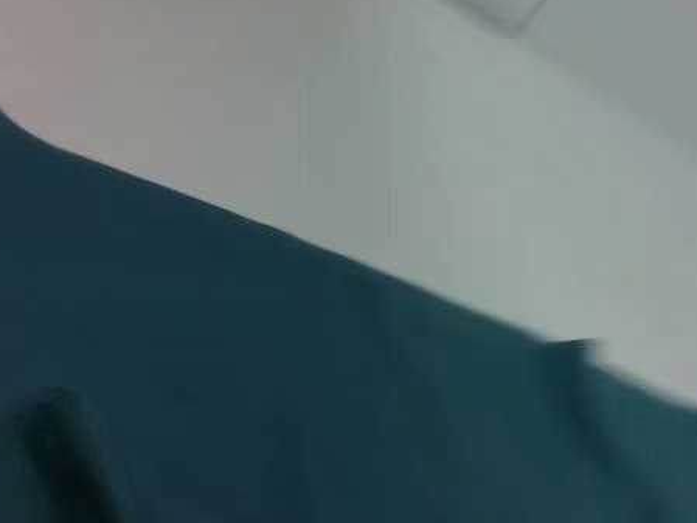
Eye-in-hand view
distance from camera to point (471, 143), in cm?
74.6 centimeters
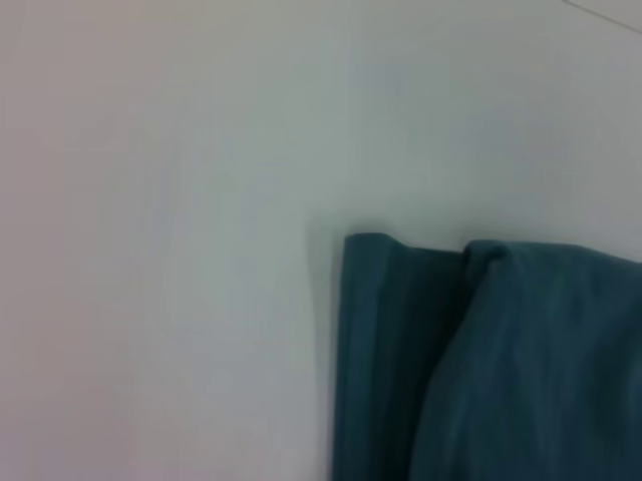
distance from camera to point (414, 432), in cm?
21.0 centimeters
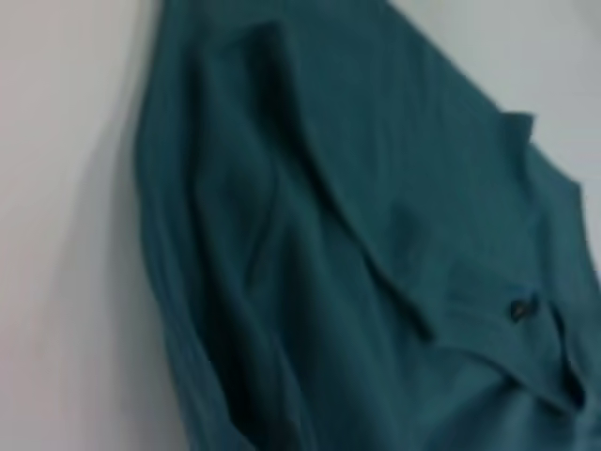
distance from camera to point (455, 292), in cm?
36.3 centimeters
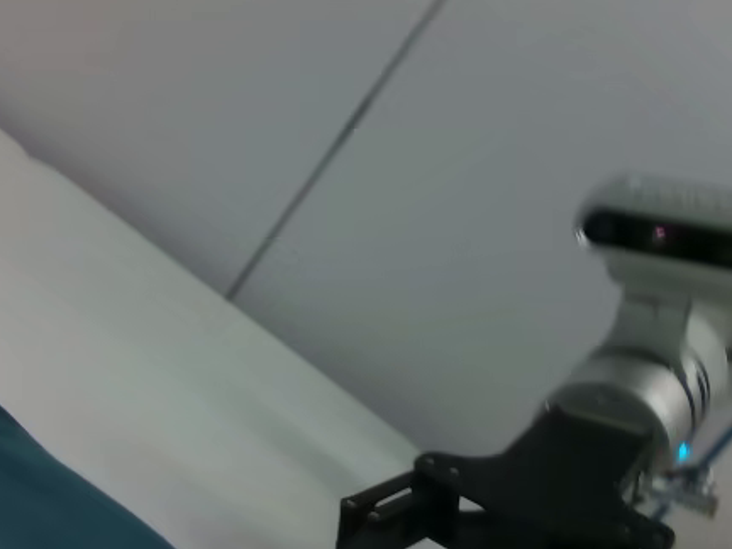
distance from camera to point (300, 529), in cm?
53.3 centimeters
